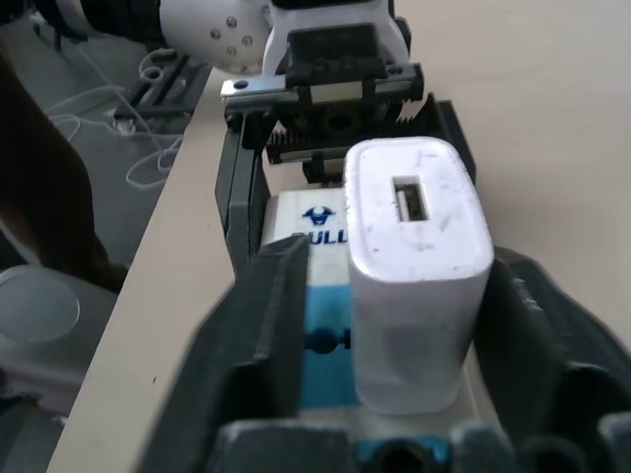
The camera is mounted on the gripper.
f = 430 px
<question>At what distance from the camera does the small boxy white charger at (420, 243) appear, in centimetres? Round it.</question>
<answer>8</answer>
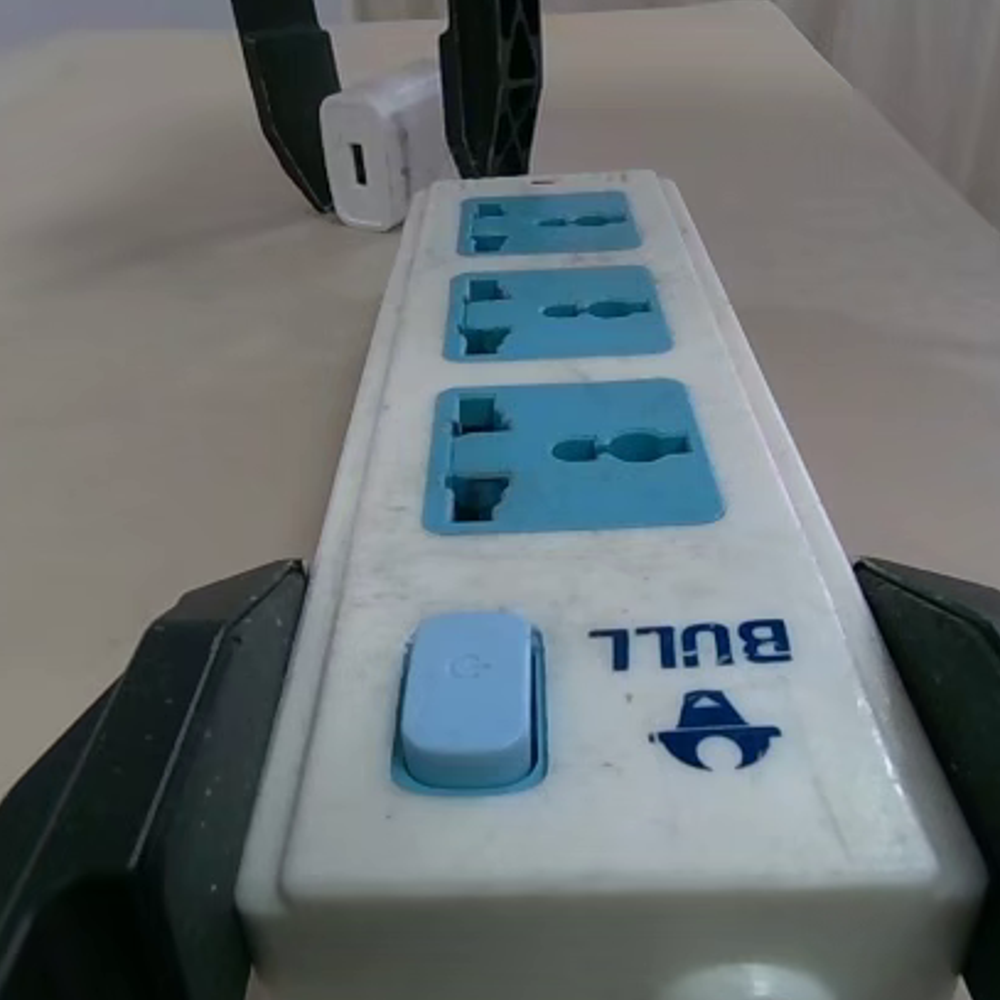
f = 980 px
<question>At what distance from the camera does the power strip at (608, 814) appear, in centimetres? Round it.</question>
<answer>7</answer>
